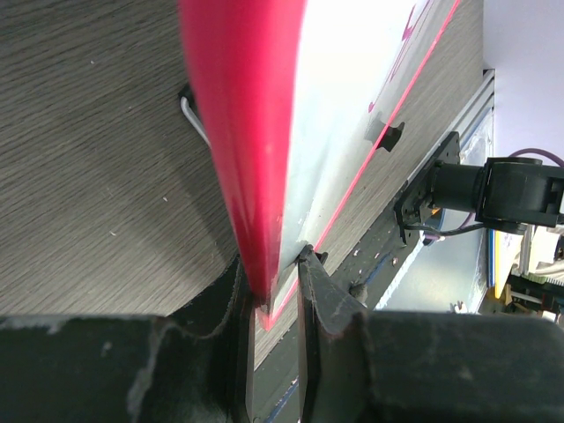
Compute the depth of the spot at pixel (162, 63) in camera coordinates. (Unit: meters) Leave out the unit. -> 0.187
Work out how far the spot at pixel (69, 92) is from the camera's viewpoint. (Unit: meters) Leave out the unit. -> 0.158
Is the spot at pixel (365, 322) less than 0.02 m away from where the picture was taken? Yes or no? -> no
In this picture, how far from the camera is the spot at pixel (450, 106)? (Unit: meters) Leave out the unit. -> 0.506
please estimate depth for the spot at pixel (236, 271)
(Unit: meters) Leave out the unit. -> 0.113
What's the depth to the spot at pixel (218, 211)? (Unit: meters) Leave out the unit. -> 0.232
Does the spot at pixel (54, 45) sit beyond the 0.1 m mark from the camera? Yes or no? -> yes
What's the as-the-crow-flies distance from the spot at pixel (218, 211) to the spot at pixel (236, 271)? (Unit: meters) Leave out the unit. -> 0.124
